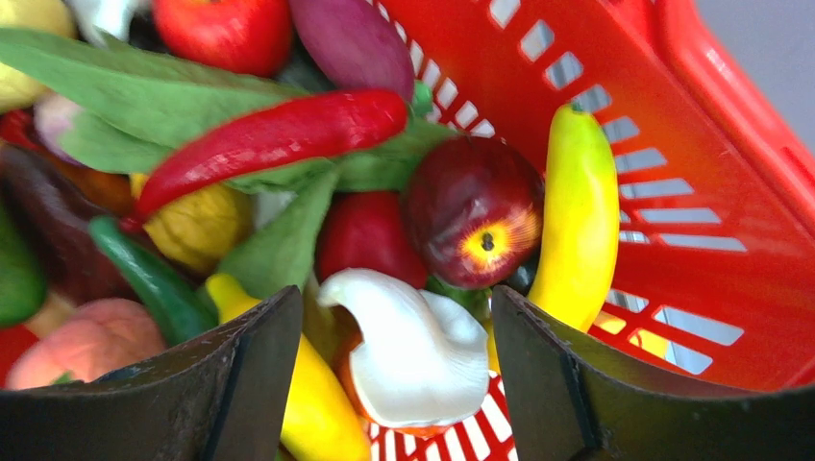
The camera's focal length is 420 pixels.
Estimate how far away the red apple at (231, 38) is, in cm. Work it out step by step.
Real size ≈ 7.2 cm
Endpoints: (161, 38), (292, 38)
Size in pixels = 292 - 161 = 131 px
Distance from the camera = focal length · real size / size in pixels = 420 · 7.2 / 131 = 23.1 cm
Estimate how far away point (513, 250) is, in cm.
19.2
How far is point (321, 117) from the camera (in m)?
0.203
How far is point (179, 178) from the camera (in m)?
0.199
